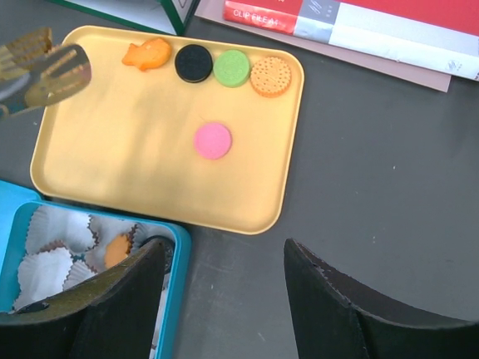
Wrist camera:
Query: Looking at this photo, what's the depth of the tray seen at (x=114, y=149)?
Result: Depth: 40.1 cm.
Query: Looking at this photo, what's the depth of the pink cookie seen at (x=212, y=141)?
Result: Depth: 38.7 cm.
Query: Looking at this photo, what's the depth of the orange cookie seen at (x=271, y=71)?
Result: Depth: 38.6 cm.
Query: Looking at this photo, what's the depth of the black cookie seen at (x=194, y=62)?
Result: Depth: 39.4 cm.
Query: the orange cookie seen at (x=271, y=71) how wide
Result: Probably around 4.8 cm.
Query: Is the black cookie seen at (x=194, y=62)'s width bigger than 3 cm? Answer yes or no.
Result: yes
